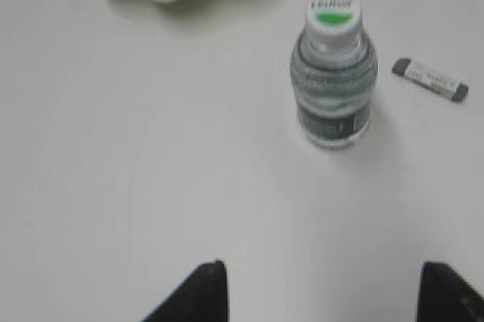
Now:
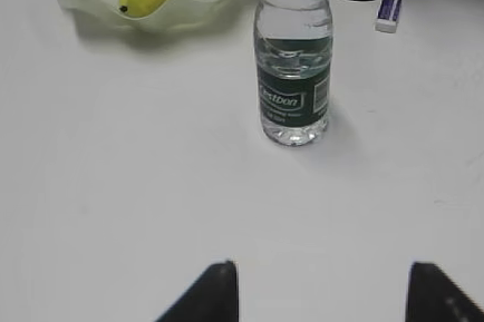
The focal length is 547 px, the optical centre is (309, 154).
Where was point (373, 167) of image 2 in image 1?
[410, 180]
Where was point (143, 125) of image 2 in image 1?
[183, 118]
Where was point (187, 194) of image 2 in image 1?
[229, 204]
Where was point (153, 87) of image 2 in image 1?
[190, 68]
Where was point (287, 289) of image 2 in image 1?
[320, 311]
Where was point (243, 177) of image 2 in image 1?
[282, 186]
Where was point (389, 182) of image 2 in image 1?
[426, 198]
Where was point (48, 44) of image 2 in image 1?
[78, 5]
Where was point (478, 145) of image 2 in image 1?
out of view
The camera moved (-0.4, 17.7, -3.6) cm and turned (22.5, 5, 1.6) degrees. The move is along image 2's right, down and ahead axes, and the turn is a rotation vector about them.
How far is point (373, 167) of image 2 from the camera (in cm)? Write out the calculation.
Same point in image 1: (410, 180)
Lens distortion: small
Without the rotation = (410, 180) rotated by (-22.5, -5, -1.6) degrees = (372, 407)
Parallax in y = 407 - 167 = 240 px
Pixels from centre = 407 - 154 = 253 px
Depth = (focal length × move down - pixels from centre × move ahead) / parallax = (547 × 17.7 - 253 × (-3.6)) / 240 = (9681.9 - (-910.8)) / 240 = 10592.7 / 240 = 44.1 cm
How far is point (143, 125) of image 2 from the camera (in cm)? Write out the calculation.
Same point in image 1: (183, 118)
Lens distortion: small
Without the rotation = (183, 118) rotated by (-22.5, -5, -1.6) degrees = (125, 346)
Parallax in y = 346 - 125 = 221 px
Pixels from centre = 346 - 154 = 192 px
Depth = (focal length × move down - pixels from centre × move ahead) / parallax = (547 × 17.7 - 192 × (-3.6)) / 221 = (9681.9 - (-691.2)) / 221 = 10373.1 / 221 = 46.9 cm
